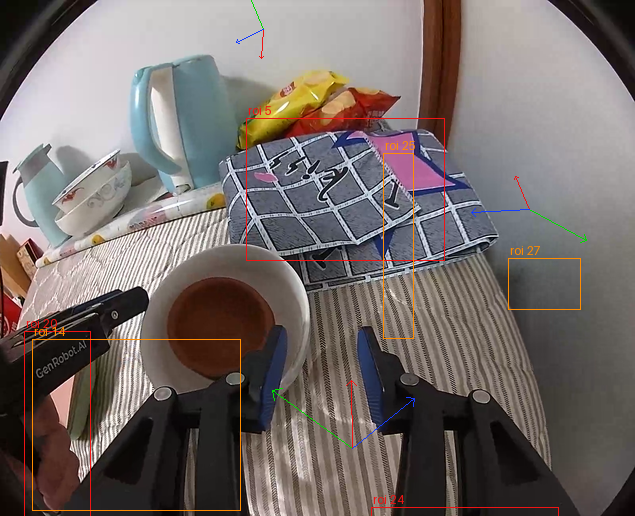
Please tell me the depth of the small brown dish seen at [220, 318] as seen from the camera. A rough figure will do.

16 centimeters

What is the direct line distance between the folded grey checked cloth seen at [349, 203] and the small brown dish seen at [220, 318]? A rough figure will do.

16 centimeters

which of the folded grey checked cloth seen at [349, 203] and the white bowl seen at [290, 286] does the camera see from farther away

The folded grey checked cloth

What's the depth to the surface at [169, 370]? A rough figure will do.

13 centimeters

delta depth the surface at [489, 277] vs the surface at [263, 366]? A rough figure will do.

13 centimeters

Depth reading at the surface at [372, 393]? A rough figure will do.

8 centimeters

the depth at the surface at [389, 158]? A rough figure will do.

24 centimeters

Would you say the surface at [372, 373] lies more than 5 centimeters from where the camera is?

Yes

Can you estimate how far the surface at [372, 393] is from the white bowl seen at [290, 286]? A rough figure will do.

9 centimeters

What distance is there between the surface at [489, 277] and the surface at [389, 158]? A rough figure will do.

17 centimeters

